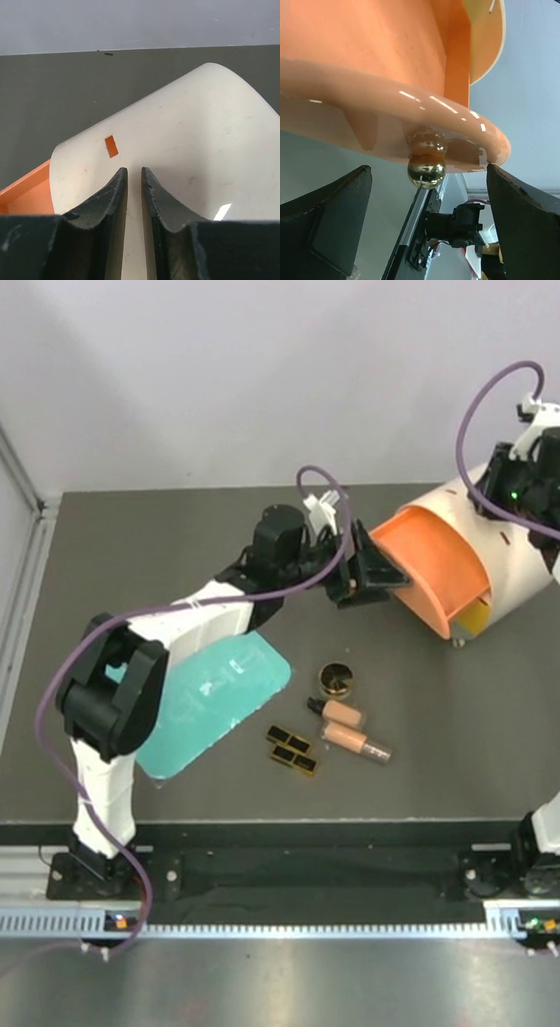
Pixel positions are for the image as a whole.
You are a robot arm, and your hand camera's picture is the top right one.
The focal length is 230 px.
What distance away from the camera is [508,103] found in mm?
625

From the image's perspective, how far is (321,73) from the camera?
7.2cm

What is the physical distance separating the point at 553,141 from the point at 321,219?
71.6 centimetres

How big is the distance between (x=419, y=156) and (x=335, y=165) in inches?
9.36

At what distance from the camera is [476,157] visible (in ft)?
0.43

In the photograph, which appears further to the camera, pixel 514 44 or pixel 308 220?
pixel 514 44

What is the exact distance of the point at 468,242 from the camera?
1.526ft

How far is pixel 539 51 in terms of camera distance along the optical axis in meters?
0.52

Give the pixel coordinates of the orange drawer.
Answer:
(353,52)

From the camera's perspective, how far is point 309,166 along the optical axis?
0.29 metres

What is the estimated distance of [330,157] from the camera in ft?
1.07

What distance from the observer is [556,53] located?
0.51 m

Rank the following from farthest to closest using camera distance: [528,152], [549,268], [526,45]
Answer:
[528,152], [526,45], [549,268]

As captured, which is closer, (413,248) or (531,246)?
(531,246)

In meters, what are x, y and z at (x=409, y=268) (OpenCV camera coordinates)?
(-0.023, 0.269, 0.476)

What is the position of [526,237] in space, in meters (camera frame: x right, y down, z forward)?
(0.041, 0.037, 0.085)

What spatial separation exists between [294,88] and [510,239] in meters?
0.11

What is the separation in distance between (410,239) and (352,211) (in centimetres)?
41.3
